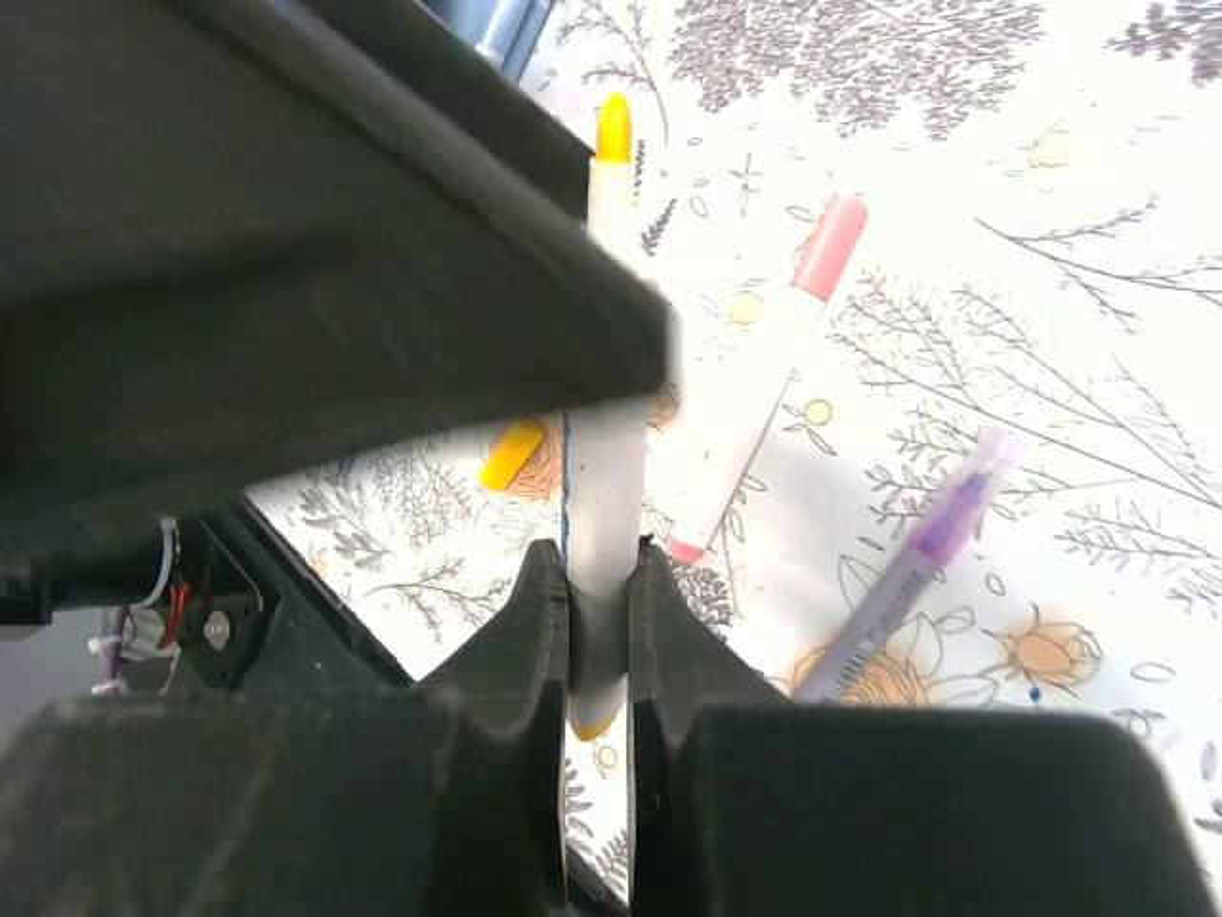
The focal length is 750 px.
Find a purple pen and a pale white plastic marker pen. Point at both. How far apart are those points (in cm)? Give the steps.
Purple pen: at (944, 530), depth ≈ 20.7 cm
Pale white plastic marker pen: at (736, 396), depth ≈ 24.5 cm
Gap in the image plane ≈ 6.5 cm
Depth gap = 24.5 − 20.7 = 3.8 cm
Straight-line distance = √(gap in the image plane² + depth gap²) = √(6.5² + 3.8²) = 7.5 cm
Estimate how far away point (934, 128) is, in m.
0.216
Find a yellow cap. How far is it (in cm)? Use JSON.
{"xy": [499, 463], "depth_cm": 28.9}
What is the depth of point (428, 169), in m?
0.064
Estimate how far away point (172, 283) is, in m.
0.064
